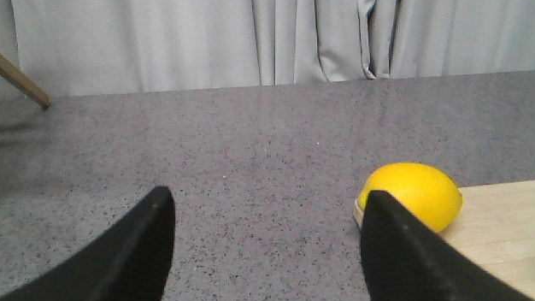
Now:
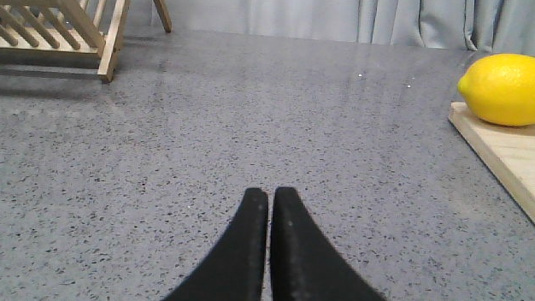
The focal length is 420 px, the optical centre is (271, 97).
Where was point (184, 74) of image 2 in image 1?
[66, 194]
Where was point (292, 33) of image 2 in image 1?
[191, 84]
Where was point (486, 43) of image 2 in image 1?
[384, 71]
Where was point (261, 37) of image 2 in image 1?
[158, 95]
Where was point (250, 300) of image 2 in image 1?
on the gripper
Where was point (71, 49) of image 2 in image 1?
out of view
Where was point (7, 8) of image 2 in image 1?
out of view
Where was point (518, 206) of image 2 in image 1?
out of view
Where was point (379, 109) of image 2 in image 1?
[286, 210]
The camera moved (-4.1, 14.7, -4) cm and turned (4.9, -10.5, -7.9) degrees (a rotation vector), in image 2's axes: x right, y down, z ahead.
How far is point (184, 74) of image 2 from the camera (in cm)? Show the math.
Match in image 1: (66, 194)
Lens distortion: small
With the camera's turn undone = (66, 194) rotated by (-4.9, 10.5, 7.9) degrees = (138, 201)
Parallax in y = 201 - 74 = 127 px
Pixels from centre = 201 - 97 = 104 px
Depth = (focal length * move down - pixels from centre * move ahead) / parallax = (420 * 14.7 - 104 * (-4)) / 127 = (6174 - (-416)) / 127 = 6590 / 127 = 51.9 cm
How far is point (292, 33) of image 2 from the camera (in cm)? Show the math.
Match in image 1: (191, 84)
Lens distortion: small
With the camera's turn undone = (191, 84) rotated by (-4.9, 10.5, 7.9) degrees = (269, 114)
Parallax in y = 114 - 33 = 81 px
Pixels from centre = 114 - 97 = 17 px
Depth = (focal length * move down - pixels from centre * move ahead) / parallax = (420 * 14.7 - 17 * (-4)) / 81 = (6174 - (-68)) / 81 = 6242 / 81 = 77.1 cm
